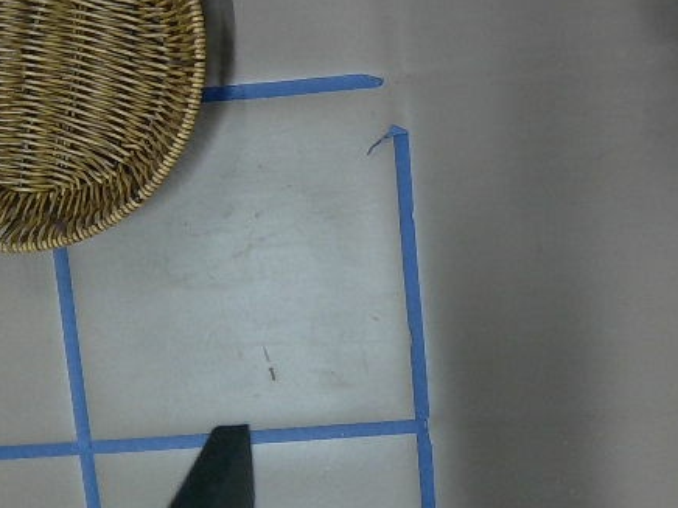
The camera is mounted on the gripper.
Q: How far away from the viewer does the point at (2, 24) sit in mm? Return JSON.
A: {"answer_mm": 479}
Q: What's the range from the camera to the point at (627, 118) in mm? Return JSON.
A: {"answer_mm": 451}
Q: distance from camera to the point at (370, 84) in mm? Return JSON.
A: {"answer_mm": 465}
Q: How far does the point at (387, 118) sit from the point at (370, 84) in mm? Return JSON.
A: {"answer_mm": 25}
Q: Quick one: depth of the point at (387, 118) in mm? Return JSON.
A: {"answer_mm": 468}
